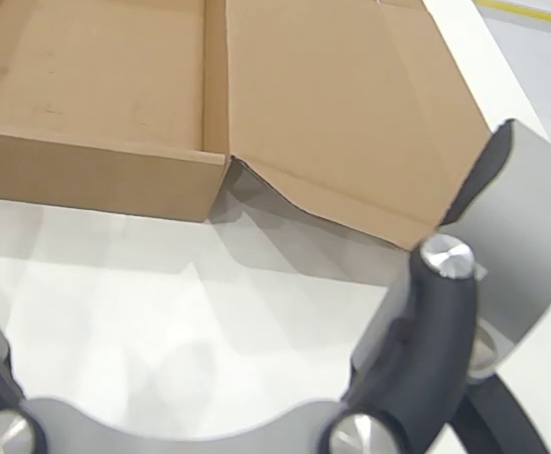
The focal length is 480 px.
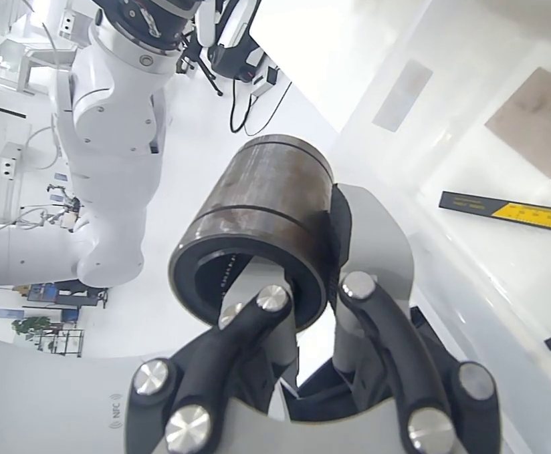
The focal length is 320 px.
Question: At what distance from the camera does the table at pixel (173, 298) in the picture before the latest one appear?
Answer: 29.3 cm

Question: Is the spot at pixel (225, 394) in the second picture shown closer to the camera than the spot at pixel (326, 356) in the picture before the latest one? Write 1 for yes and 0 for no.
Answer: 1

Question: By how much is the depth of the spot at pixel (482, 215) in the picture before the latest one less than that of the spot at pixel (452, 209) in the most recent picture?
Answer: 18.1 cm

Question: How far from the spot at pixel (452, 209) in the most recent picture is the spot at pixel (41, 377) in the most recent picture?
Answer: 46.7 cm

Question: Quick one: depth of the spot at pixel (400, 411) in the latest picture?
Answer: 5.9 cm

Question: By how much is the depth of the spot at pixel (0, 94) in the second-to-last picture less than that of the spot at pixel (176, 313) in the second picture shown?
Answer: 286.3 cm

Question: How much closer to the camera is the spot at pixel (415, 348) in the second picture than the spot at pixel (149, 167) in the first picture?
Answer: 20.3 cm

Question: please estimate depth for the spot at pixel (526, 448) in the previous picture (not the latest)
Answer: 8.6 cm

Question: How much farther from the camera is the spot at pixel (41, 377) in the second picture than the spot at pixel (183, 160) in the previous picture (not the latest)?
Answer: 10.8 cm

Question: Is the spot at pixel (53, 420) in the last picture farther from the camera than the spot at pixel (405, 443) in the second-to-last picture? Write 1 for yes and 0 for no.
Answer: 1

